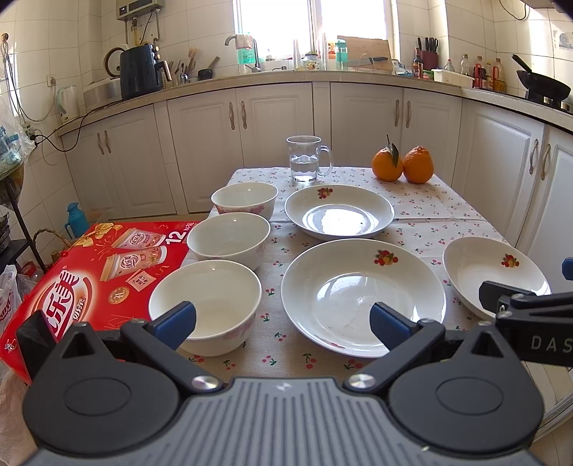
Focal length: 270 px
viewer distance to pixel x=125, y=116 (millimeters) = 1166
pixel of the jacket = Not in view.
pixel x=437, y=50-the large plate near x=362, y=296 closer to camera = large plate near x=362, y=296
